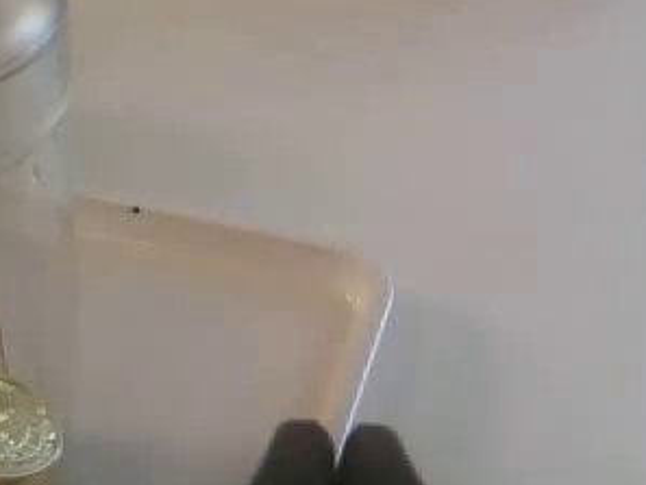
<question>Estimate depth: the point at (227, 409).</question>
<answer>342 mm</answer>
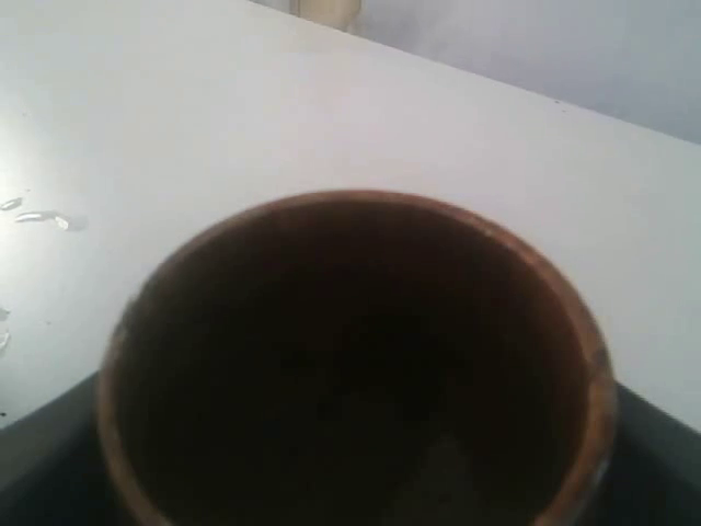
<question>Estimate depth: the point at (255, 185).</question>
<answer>293 mm</answer>
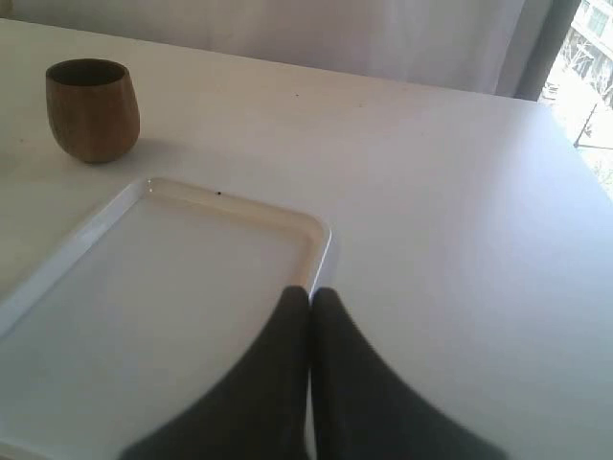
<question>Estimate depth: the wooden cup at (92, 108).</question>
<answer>402 mm</answer>
